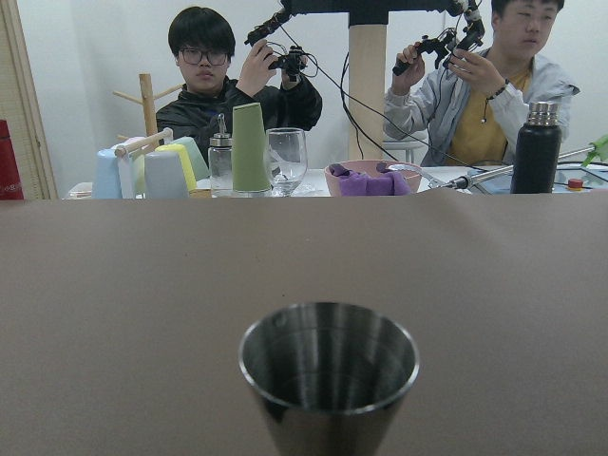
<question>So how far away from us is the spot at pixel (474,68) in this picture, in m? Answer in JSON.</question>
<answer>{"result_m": 1.184}</answer>
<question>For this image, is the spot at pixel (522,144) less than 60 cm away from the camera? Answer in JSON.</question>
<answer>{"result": false}</answer>
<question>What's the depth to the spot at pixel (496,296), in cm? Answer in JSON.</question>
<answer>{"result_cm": 37.8}</answer>
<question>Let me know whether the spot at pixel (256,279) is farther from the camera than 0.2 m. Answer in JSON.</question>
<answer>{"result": true}</answer>
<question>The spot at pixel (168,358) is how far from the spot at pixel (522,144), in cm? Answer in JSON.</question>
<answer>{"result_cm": 72.3}</answer>
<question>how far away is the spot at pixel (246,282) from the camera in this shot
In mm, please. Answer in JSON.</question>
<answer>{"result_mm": 415}</answer>
